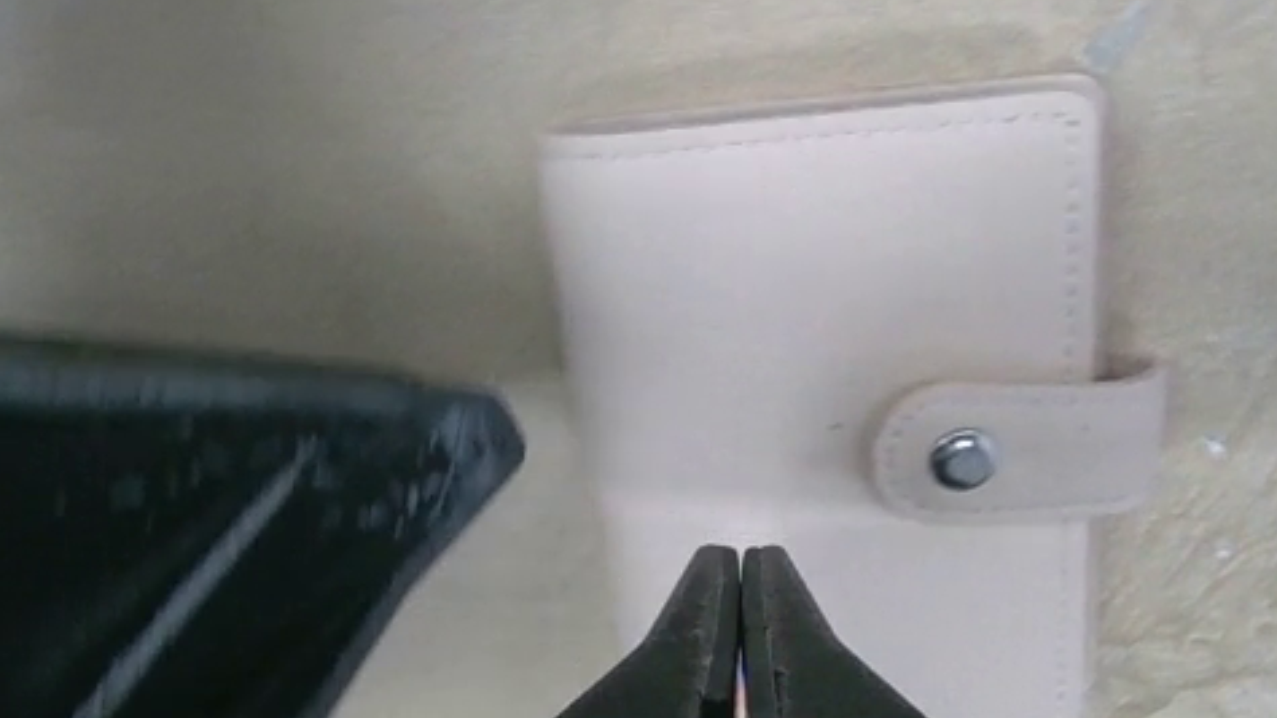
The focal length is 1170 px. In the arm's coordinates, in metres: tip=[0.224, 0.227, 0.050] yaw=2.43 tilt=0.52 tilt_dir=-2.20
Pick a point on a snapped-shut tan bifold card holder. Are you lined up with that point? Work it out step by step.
Snapped-shut tan bifold card holder: at (845, 404)
Going straight down, the gripper lands at: (756, 450)
Gap right in the image: about 0.014 m
Gap up in the image: about 0.008 m
Image right, in the arm's axes = (cos(yaw), sin(yaw)) = (cos(2.43), sin(2.43)) = (-0.757, 0.653)
Image up, in the arm's axes = (-sin(yaw), cos(yaw)) = (-0.653, -0.757)
Move = gap right * image right + gap up * image up = 0.014 * (-0.757, 0.653) + 0.008 * (-0.653, -0.757) = (-0.016, 0.003) m
Goal = tip + move = (0.224, 0.227) + (-0.016, 0.003) = (0.208, 0.230) m
Length of the move = sqrt((-0.016)^2 + 0.003^2) = 0.016 m
Lined up (within 0.02 m)? 0.016 < 0.02, so yes
